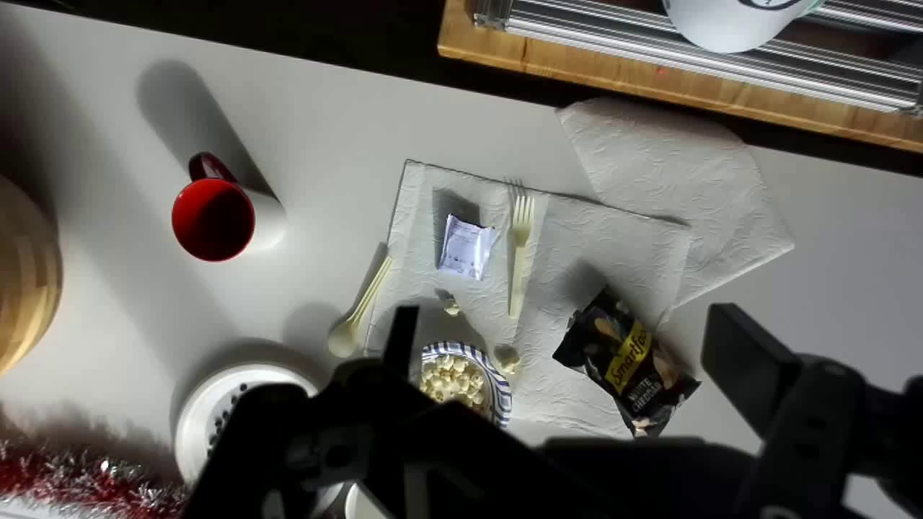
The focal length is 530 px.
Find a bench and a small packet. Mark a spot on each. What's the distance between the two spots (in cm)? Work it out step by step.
Bench: at (310, 122), depth ~ 66.0 cm
Small packet: at (465, 249), depth ~ 64.5 cm
Gap across the image ~ 25.1 cm
Depth gap = 66.0 - 64.5 = 1.5 cm
Distance = sqrt(gap across the image**2 + depth gap**2) = sqrt(25.1**2 + 1.5**2) = 25.1 cm
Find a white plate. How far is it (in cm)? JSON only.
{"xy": [193, 433], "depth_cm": 66.9}
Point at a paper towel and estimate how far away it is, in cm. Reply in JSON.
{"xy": [577, 244], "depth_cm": 65.1}
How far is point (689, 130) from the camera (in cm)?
64.4
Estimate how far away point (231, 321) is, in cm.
68.2
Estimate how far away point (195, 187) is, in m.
0.57
